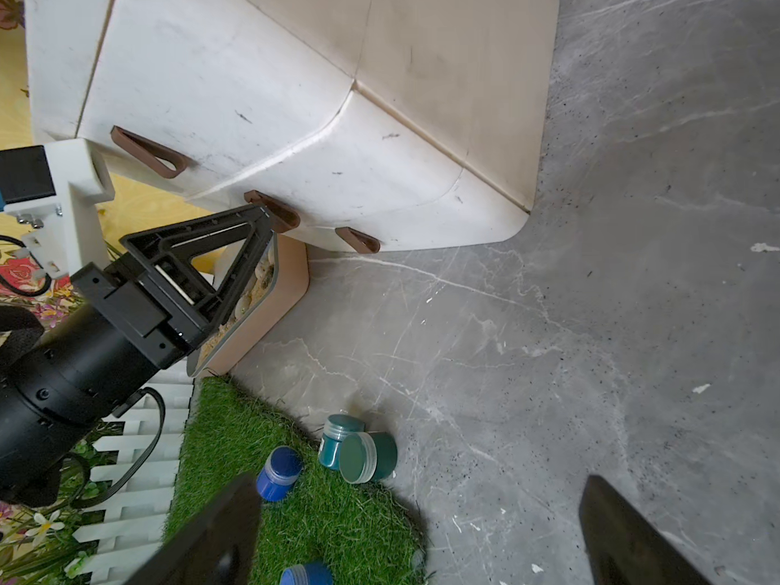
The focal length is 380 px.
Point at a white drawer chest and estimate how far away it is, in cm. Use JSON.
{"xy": [269, 84], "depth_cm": 15.2}
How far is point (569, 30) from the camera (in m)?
0.288
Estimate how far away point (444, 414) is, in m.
0.277
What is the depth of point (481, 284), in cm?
28.3
